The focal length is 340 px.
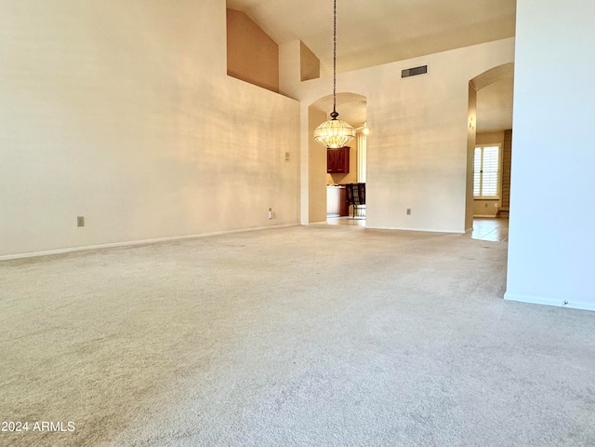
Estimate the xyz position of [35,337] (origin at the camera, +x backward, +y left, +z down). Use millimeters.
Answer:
(-1441, 1115, 485)

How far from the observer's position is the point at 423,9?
18.7ft

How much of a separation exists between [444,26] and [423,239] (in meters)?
3.99

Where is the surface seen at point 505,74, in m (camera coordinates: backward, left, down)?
(-5.54, -3.41, -2.43)

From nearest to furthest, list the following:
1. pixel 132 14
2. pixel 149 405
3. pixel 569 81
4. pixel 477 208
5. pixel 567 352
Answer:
pixel 149 405
pixel 567 352
pixel 569 81
pixel 132 14
pixel 477 208

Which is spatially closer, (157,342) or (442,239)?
(157,342)

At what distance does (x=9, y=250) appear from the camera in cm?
340

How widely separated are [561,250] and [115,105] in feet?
15.1

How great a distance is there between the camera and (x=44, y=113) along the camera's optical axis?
3566 mm

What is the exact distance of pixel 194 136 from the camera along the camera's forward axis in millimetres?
5129

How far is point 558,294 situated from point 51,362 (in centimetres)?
241

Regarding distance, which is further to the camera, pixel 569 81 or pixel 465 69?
pixel 465 69

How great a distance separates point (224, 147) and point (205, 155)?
44cm

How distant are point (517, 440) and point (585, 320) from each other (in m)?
1.18

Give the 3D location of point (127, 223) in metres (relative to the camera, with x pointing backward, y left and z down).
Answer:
(-4.34, 2.18, 0.01)

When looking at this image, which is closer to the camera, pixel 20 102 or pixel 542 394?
pixel 542 394

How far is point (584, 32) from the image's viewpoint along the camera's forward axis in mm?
1744

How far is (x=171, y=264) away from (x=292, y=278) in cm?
122

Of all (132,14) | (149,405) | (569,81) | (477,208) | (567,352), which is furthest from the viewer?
(477,208)

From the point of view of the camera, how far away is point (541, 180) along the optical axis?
72.9 inches

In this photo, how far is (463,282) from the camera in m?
2.35

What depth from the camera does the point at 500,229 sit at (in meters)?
6.24

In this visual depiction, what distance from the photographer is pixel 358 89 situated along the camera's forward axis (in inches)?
254
